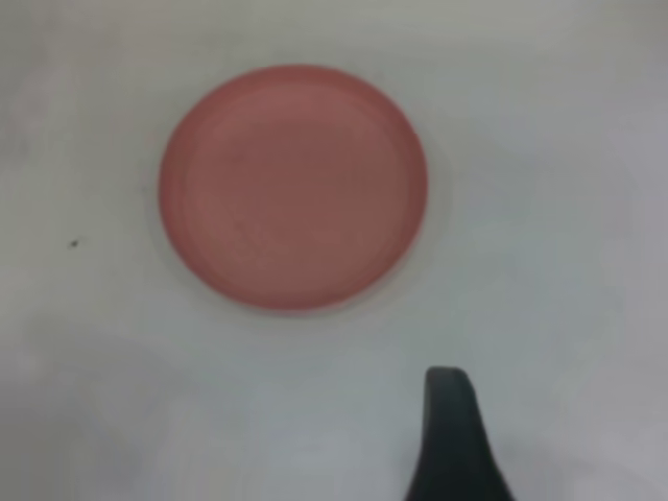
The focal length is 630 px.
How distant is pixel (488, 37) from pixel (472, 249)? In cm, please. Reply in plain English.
Pixel (472, 249) and pixel (488, 37) sit about 19.1 cm from each other.

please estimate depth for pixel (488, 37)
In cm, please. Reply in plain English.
The camera is separated from pixel (488, 37) by 53.2 cm.

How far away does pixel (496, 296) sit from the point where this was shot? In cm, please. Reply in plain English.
Measured from the camera, pixel (496, 296) is 45.5 cm away.

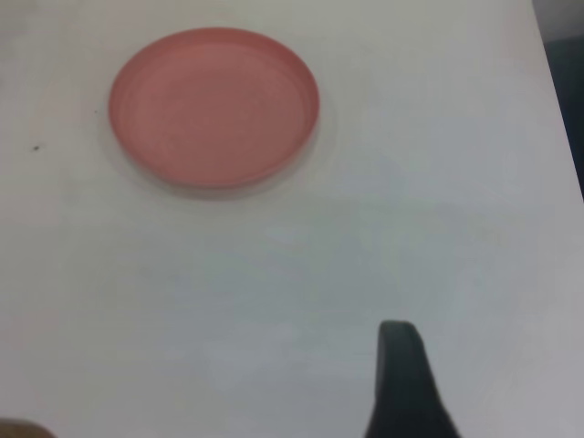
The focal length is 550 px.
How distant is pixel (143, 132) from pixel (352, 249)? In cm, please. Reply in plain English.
Pixel (352, 249) and pixel (143, 132) sit about 22.9 cm from each other.

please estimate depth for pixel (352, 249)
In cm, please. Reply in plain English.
The camera is separated from pixel (352, 249) by 48.3 cm.

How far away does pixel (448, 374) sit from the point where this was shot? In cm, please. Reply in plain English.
Measured from the camera, pixel (448, 374) is 43.0 cm away.

